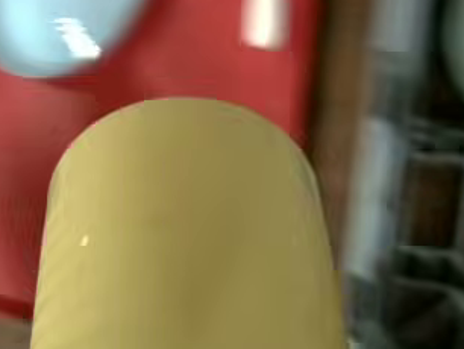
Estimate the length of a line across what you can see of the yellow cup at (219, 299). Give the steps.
True size ≈ 5.8 cm
Edges: (35, 299), (340, 299)
Apparent size = 340 - 35 = 305 px
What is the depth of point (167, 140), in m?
0.10
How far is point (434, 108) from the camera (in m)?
0.27
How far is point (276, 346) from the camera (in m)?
0.08
